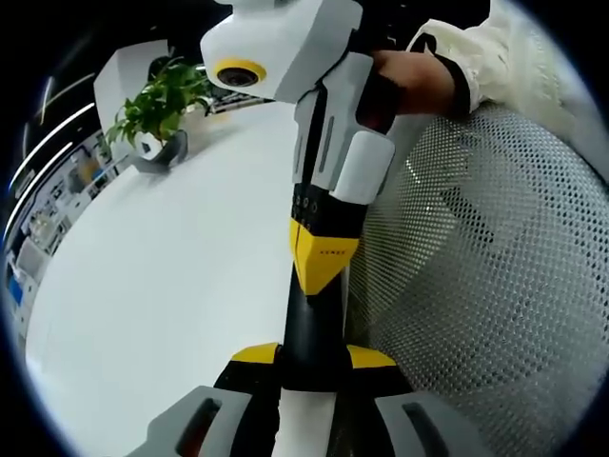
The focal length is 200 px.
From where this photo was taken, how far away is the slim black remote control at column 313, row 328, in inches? The camera is 4 in from the slim black remote control at column 313, row 328.
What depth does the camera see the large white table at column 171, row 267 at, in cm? About 18 cm.
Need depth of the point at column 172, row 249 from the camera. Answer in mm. It's roughly 196 mm from the lens.
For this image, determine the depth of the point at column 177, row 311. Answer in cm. Somewhere near 14 cm.
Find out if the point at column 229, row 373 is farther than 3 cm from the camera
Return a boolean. True
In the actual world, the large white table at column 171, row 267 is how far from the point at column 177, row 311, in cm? Estimated: 6 cm.
